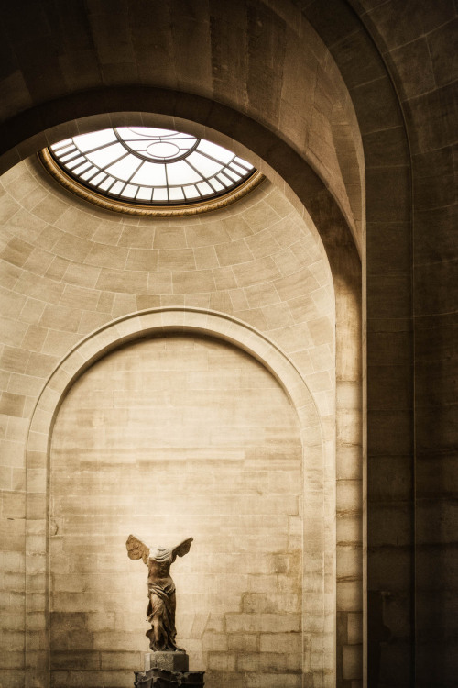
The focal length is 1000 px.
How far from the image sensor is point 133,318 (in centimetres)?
2009

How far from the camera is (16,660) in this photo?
18.5 m

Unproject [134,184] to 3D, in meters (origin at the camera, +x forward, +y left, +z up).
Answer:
(20.00, 1.90, 3.18)

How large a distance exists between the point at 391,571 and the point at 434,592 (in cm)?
42

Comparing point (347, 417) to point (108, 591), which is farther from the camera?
point (108, 591)

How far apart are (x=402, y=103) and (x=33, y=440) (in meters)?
11.9

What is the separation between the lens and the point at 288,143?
14391 mm

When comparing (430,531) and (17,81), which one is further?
(17,81)

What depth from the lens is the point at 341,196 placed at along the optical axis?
45.4ft

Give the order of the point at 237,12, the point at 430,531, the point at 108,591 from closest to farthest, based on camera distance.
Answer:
the point at 430,531, the point at 237,12, the point at 108,591

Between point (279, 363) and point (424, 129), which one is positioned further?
point (279, 363)

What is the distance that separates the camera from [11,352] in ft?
64.2

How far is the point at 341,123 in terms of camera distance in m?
12.8

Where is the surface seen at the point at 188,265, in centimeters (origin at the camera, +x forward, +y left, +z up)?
(2016, 82, 158)

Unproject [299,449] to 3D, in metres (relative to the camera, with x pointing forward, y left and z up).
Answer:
(19.69, -1.38, -2.06)

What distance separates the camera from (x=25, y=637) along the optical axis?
18656 millimetres

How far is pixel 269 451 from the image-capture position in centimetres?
1975

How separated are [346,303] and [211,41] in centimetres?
407

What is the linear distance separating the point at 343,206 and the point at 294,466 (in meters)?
7.04

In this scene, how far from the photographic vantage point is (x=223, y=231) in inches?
786

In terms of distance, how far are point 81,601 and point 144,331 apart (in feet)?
17.7

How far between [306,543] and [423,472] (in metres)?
9.97

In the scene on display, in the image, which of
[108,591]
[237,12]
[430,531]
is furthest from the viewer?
[108,591]
